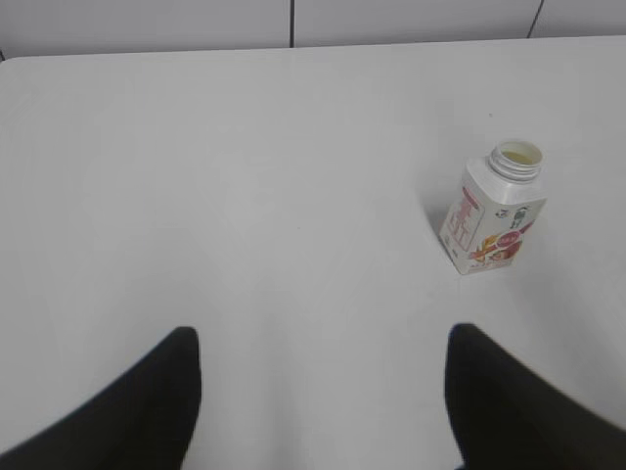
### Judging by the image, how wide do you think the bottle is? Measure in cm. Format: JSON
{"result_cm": 5.9}

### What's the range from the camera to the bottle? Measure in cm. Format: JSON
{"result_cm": 37.8}

